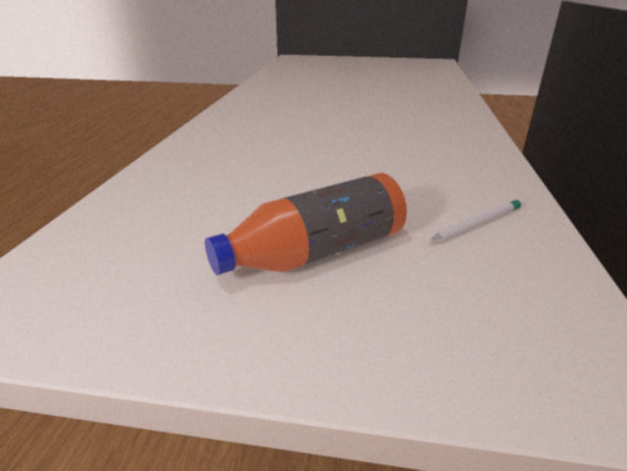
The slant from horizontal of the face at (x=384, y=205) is 59°.
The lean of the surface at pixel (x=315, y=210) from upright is 56°.
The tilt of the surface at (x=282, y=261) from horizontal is 78°.
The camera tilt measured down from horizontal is 31°.
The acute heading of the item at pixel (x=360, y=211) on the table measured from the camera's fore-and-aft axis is 58°.
